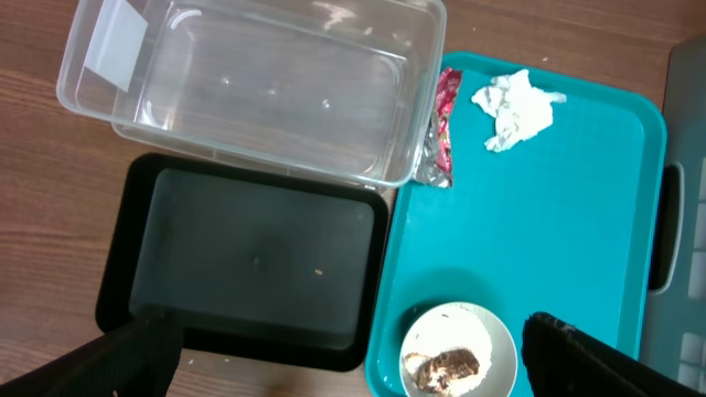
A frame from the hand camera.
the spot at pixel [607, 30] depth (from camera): 18 in
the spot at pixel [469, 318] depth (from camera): 15 in
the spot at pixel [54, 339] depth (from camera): 15 in
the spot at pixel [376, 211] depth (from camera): 16 in
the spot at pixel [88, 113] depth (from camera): 13 in
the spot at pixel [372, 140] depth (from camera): 16 in
